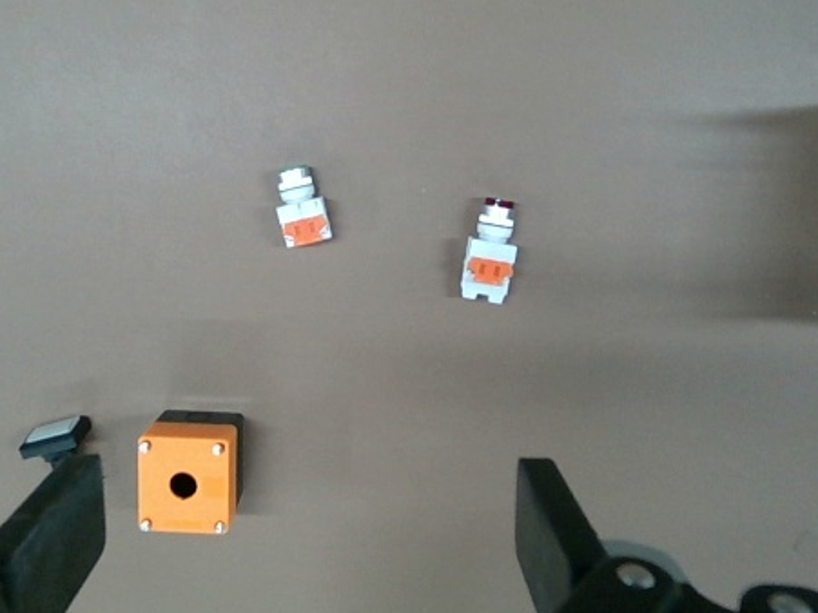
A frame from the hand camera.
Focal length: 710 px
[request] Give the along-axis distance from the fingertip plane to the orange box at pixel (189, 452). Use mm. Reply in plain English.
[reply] The axial distance from the jaws to the orange box at pixel (189, 452) is 369 millimetres.
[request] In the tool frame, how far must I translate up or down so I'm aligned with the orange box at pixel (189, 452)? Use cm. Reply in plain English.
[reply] The up/down move of the end effector in its own frame that lines it up with the orange box at pixel (189, 452) is 14.1 centimetres down.
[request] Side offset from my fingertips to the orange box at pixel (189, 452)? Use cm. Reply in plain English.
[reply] The TCP must translate sideways to align with the orange box at pixel (189, 452), by 11.8 centimetres left.
